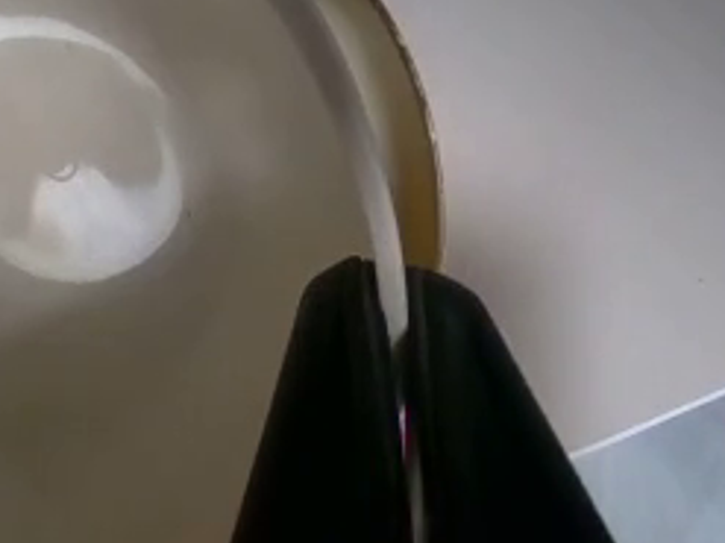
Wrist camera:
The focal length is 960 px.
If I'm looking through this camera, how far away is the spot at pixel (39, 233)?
Around 198 millimeters.
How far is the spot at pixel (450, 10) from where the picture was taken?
It's about 229 millimeters away.
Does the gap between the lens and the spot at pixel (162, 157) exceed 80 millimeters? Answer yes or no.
yes
